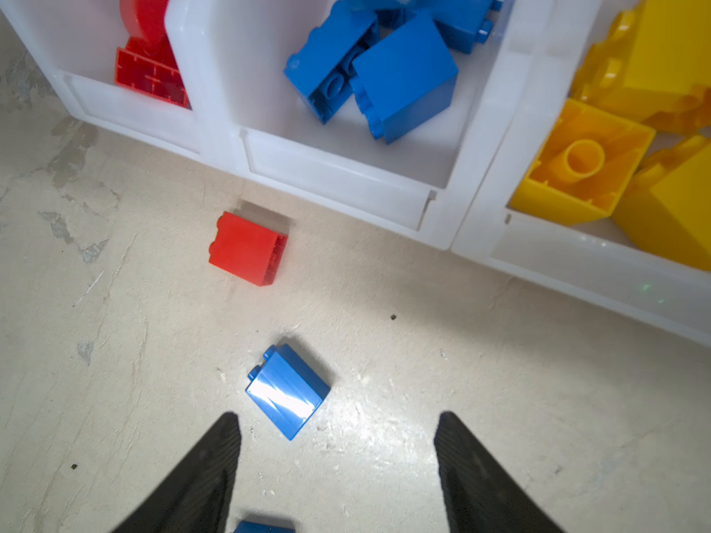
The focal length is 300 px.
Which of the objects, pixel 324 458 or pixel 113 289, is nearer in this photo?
pixel 324 458

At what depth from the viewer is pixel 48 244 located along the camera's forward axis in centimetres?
22.4

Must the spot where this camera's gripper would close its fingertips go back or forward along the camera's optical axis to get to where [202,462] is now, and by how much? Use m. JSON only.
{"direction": "back", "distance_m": 0.024}

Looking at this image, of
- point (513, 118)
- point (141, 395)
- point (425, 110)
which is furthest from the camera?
point (141, 395)

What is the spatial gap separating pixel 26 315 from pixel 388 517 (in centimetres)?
30.7

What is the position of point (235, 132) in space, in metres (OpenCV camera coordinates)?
(-0.057, -0.060, 0.138)

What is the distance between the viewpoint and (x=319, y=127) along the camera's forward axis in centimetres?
17.8

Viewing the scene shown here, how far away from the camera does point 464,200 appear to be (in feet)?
0.383

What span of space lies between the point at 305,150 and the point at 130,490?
257mm

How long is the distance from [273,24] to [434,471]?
23.2cm

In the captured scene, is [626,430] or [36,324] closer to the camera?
[626,430]

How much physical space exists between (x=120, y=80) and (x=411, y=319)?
0.190 m

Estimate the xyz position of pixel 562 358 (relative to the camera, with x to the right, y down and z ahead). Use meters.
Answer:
(0.105, 0.044, 0.160)

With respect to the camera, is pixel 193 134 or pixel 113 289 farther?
pixel 113 289

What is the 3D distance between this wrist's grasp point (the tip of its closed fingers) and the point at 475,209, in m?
0.090

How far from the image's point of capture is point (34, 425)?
22.8cm

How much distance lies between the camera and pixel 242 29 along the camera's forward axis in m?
0.123

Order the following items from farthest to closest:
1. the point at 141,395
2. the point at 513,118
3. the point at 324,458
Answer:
1. the point at 141,395
2. the point at 324,458
3. the point at 513,118

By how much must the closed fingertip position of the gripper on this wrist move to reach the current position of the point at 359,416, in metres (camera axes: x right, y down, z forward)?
(0.009, 0.034, 0.085)

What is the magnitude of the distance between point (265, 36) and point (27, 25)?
0.418 feet

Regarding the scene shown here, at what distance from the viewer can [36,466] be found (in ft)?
0.747

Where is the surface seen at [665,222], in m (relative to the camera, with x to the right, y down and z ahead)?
(0.122, -0.016, 0.126)

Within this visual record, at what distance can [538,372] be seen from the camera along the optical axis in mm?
162

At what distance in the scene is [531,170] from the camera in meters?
0.118

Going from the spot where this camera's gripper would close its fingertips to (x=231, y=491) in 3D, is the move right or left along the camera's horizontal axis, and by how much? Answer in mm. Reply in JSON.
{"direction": "left", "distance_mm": 30}

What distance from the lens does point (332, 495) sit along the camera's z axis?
0.599ft

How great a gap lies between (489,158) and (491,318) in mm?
92
